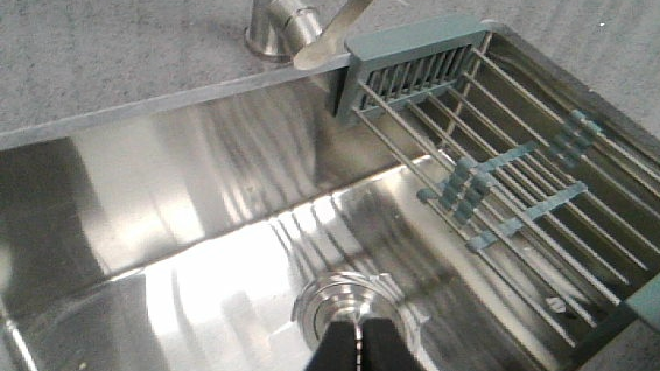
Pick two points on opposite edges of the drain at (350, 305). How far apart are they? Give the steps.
Real span ≈ 12.6 cm
Opposite edges: (292, 316), (400, 296)
Apparent span = √((400 - 292)² + (316 - 296)²) = 110 px
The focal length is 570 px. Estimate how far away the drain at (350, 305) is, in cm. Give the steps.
Distance from the camera = focal length × real span / apparent span = 570 × 12.6 / 110 = 65.3 cm
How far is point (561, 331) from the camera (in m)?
0.499
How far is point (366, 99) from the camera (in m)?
0.606
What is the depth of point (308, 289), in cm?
62.4
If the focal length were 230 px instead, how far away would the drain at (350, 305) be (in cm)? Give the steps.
Distance from the camera = focal length × real span / apparent span = 230 × 12.6 / 110 = 26.3 cm
